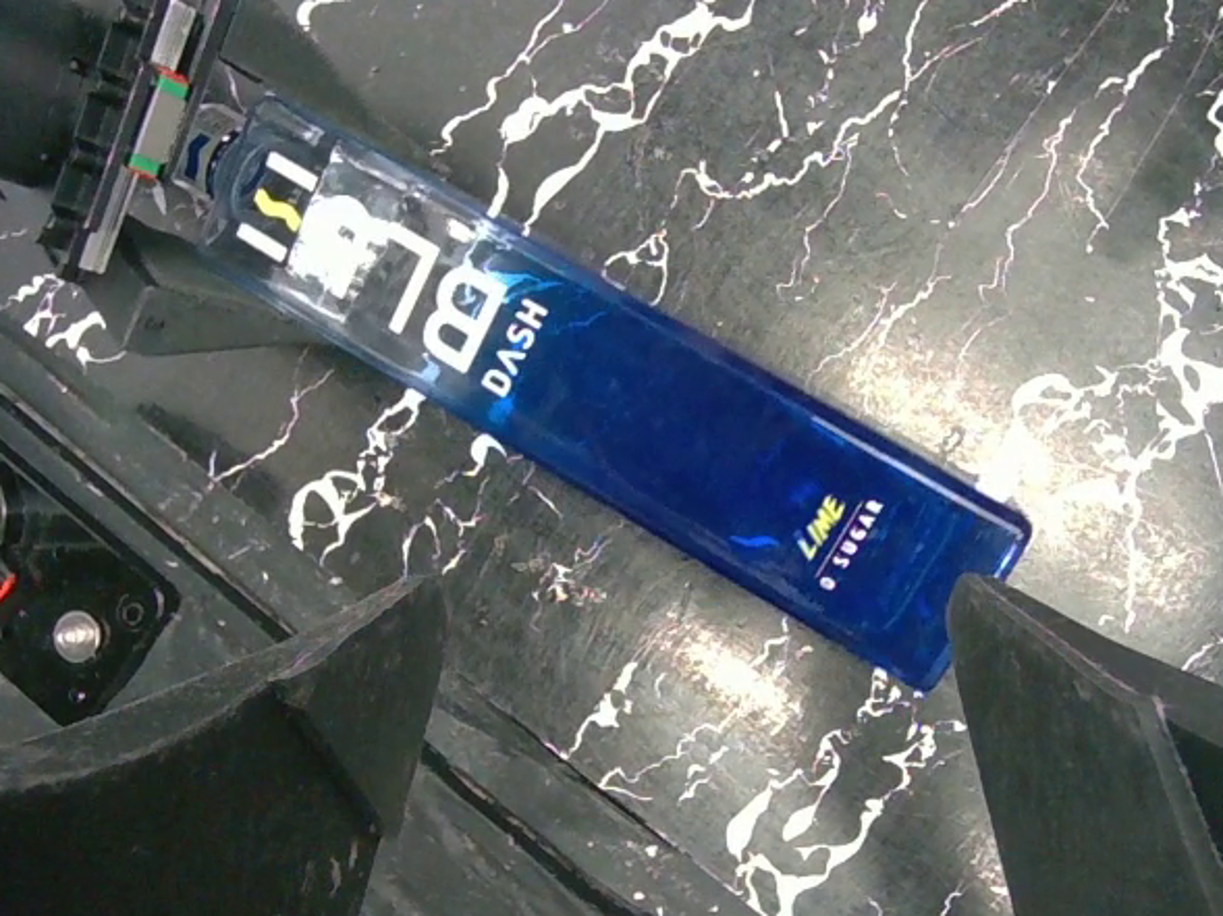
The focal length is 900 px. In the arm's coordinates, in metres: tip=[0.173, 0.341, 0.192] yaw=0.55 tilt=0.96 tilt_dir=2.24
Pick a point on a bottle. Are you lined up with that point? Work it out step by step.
Bottle: at (659, 422)
Going straight down, the gripper lands at: (761, 572)
Offset right in the image: about -0.030 m
Offset up in the image: about 0.044 m
Image right, in the arm's axes = (cos(yaw), sin(yaw)) = (cos(0.55), sin(0.55)) = (0.853, 0.523)
Image up, in the arm's axes = (-sin(yaw), cos(yaw)) = (-0.523, 0.853)
Move = offset right * image right + offset up * image up = -0.030 * (0.853, 0.523) + 0.044 * (-0.523, 0.853) = (-0.049, 0.022) m
Goal = tip + move = (0.173, 0.341) + (-0.049, 0.022) = (0.124, 0.363) m
Length of the move = sqrt((-0.049)^2 + 0.022^2) = 0.054 m
Lined up (within 0.02 m)? 0.054 >= 0.02, so no
